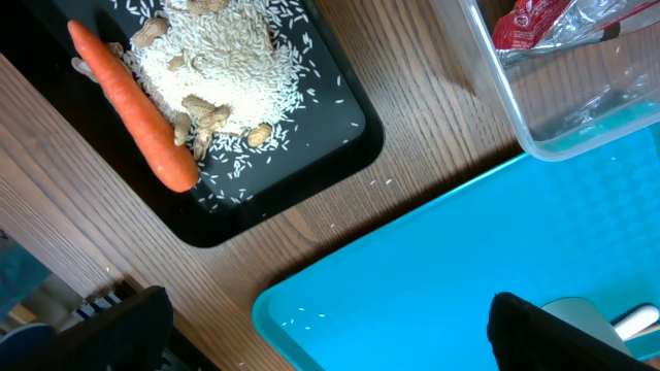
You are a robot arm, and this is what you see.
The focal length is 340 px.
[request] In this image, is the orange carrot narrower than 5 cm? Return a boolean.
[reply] True
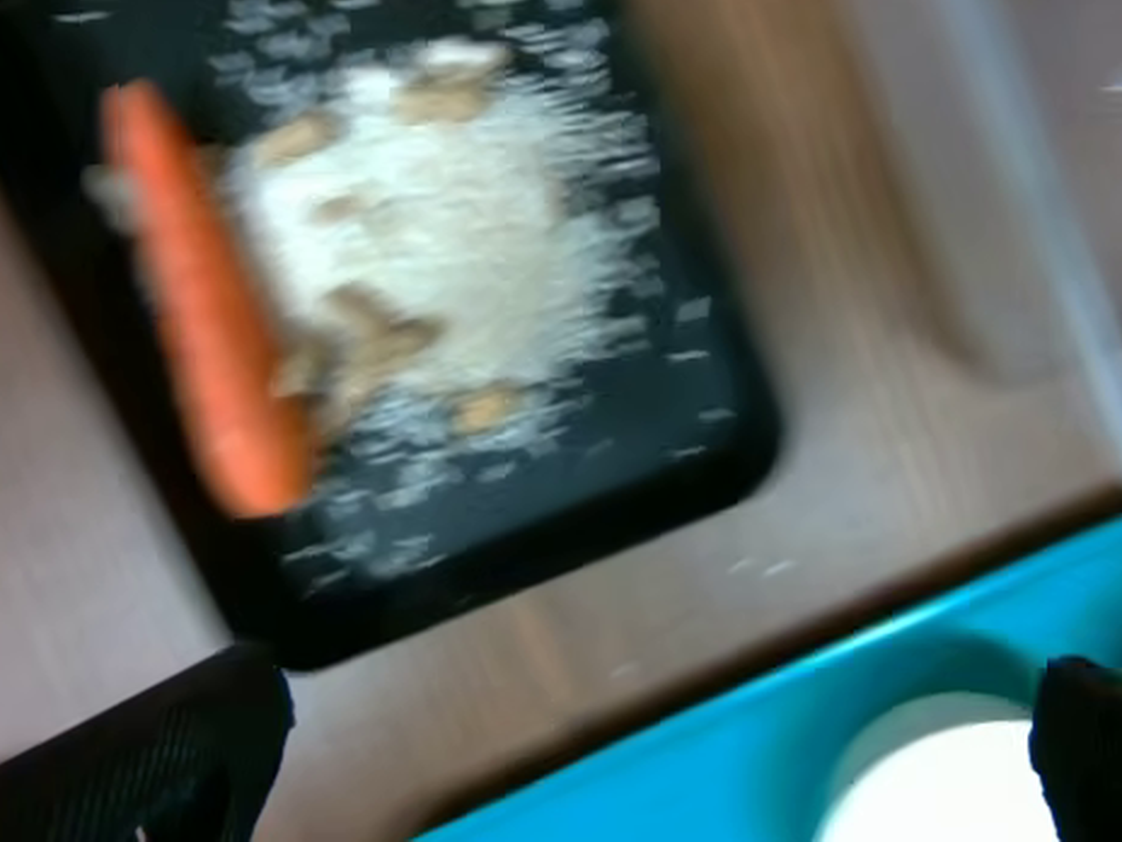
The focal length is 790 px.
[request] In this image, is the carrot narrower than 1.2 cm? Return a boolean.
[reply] False
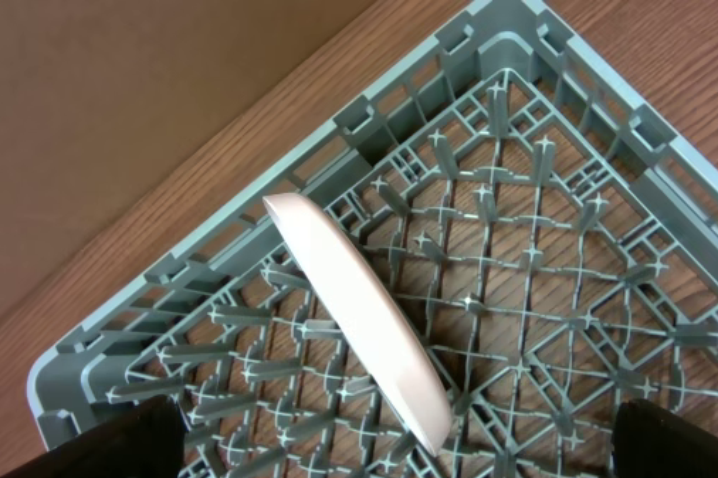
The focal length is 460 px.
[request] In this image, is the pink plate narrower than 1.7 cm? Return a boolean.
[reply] False
